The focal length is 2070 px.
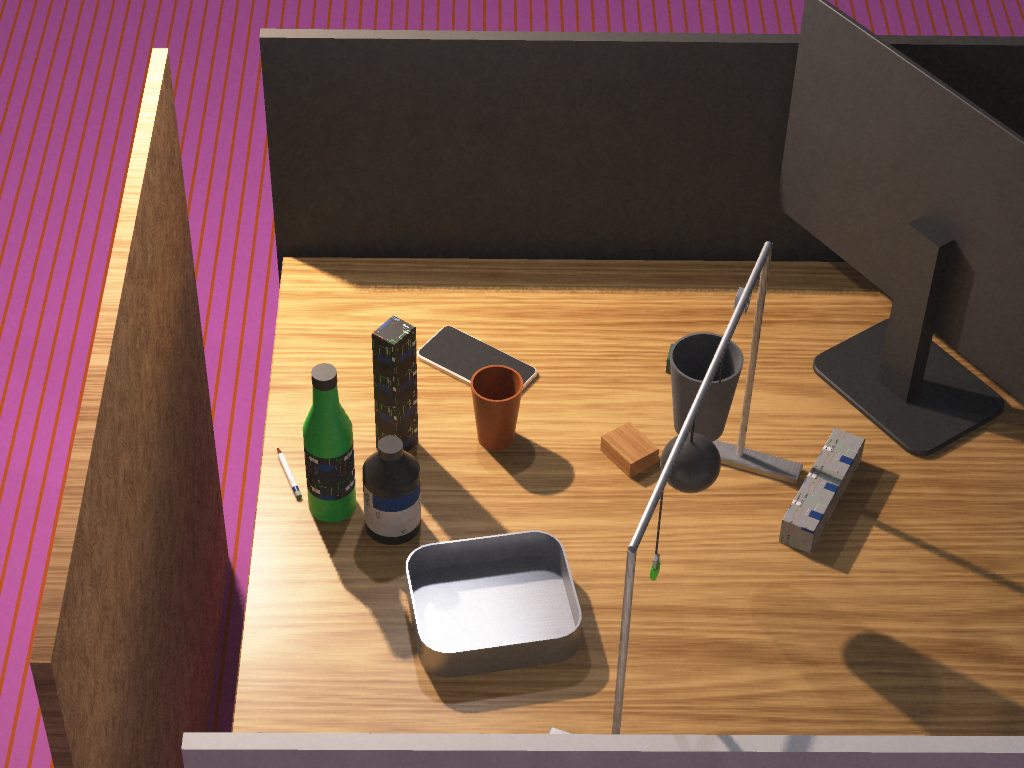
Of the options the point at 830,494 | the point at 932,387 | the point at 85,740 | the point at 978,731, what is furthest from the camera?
the point at 932,387

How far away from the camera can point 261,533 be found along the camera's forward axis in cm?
255.2

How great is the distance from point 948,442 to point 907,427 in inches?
2.19

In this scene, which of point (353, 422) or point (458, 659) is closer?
point (458, 659)

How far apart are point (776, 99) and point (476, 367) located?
536 millimetres

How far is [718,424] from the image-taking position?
2388 mm

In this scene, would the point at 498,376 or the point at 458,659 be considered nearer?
the point at 458,659

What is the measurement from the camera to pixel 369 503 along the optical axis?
98.69 inches

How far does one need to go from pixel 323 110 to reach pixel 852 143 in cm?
70.0

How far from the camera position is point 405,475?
2477mm

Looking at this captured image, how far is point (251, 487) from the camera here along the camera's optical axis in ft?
11.48

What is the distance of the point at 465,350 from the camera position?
2782 millimetres

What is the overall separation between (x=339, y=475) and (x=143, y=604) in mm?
287

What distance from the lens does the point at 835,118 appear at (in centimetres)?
264.3

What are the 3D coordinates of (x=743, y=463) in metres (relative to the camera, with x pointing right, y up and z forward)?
(0.295, -0.101, 2.636)

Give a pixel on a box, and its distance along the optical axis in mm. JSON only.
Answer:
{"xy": [395, 381], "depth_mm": 2544}

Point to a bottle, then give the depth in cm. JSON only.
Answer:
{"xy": [329, 450], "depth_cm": 247.7}

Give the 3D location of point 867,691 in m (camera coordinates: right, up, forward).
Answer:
(0.412, -0.356, 2.395)

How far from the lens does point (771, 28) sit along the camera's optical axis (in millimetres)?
4496
